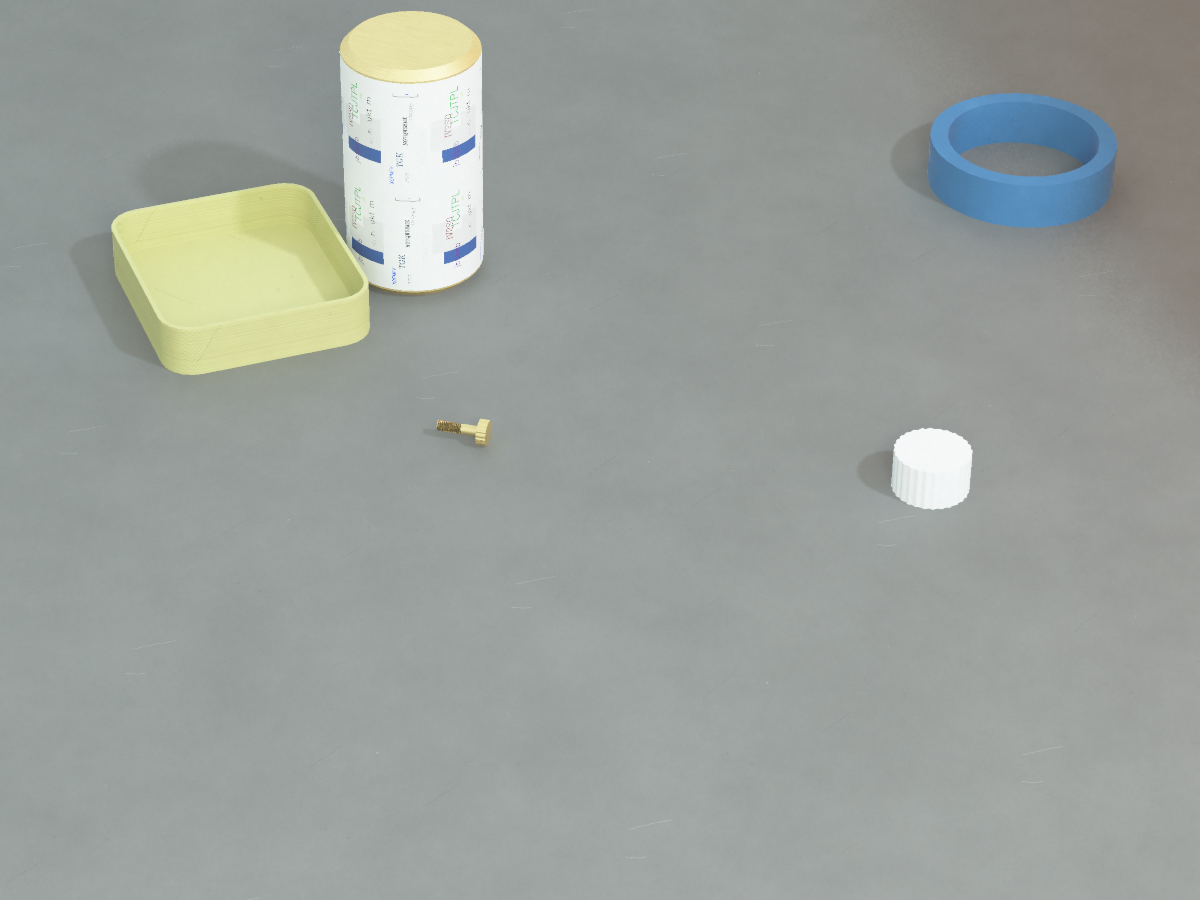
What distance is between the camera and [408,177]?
162.8cm

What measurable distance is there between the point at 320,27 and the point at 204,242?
0.764 feet

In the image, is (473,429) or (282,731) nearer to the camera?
(282,731)

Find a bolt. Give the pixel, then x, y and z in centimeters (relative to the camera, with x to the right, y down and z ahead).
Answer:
(469, 430), at (-5.9, -0.9, 156.4)

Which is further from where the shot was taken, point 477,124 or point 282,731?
point 477,124

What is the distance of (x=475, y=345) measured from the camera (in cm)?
163.5

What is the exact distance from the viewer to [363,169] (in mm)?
1636

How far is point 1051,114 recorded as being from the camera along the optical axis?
1783 millimetres

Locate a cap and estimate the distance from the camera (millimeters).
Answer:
(931, 468), 1522 millimeters

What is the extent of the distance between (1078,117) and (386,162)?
0.37m

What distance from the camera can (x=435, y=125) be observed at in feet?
5.30

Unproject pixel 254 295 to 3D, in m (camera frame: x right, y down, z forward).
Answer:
(-0.165, -0.074, 1.663)

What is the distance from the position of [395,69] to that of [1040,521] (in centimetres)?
36.1

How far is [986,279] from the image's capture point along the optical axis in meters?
1.69

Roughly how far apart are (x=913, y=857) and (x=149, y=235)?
0.55 meters

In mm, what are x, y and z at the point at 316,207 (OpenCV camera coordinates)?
(-137, -118, 1691)

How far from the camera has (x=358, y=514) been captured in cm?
152.3

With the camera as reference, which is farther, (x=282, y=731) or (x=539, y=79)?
(x=539, y=79)

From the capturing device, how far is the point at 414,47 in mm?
1618
